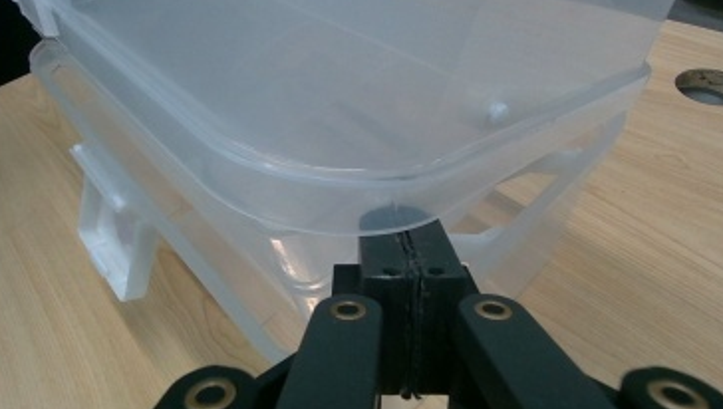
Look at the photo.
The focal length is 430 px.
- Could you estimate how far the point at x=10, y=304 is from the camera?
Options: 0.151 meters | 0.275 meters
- 0.275 meters
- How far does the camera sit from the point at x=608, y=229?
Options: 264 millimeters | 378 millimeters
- 264 millimeters
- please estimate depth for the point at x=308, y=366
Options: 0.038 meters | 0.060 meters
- 0.060 meters
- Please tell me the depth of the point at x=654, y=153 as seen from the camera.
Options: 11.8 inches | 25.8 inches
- 11.8 inches
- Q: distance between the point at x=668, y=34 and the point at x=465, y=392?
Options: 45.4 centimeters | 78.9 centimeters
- 45.4 centimeters
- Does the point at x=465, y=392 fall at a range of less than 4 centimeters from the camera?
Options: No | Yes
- No
